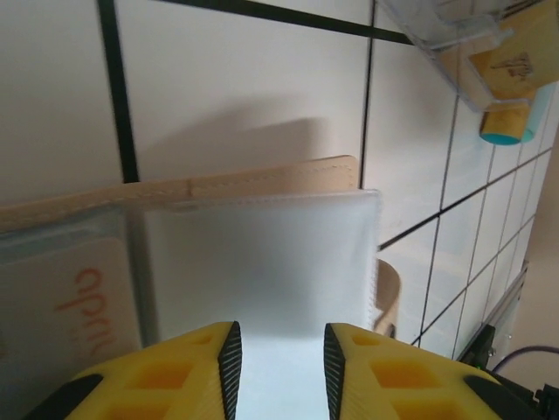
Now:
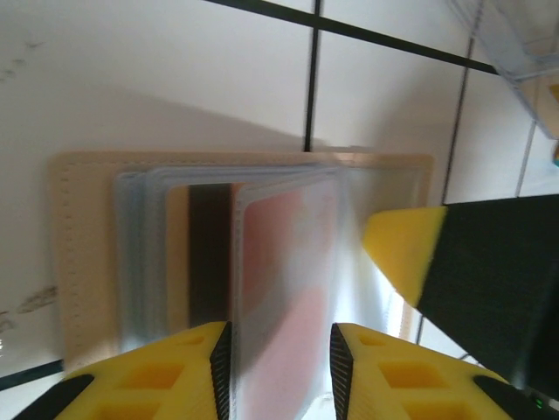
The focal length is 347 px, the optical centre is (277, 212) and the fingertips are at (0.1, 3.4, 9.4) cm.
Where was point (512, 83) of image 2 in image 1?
[429, 54]
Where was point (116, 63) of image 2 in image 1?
out of view
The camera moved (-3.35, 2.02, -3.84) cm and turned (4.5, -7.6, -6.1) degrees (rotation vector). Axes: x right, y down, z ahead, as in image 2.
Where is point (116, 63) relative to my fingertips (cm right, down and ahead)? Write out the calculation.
Match in image 1: out of view, so can't triangulate
Estimated depth ≈ 8.4 cm
Right of the camera = (x - centre x) * depth / focal length = (116 - 277) * 8.4 / 347 = -3.9 cm
Down from the camera = (y - centre y) * depth / focal length = (63 - 212) * 8.4 / 347 = -3.6 cm
From the fingertips = (right, down, depth) - fingertips = (-3.9, -3.6, 8.4) - (0.1, 3.4, 9.4) = (-4.0, -7.0, -1.0) cm
If I closed now, would that point be between the fingertips? no
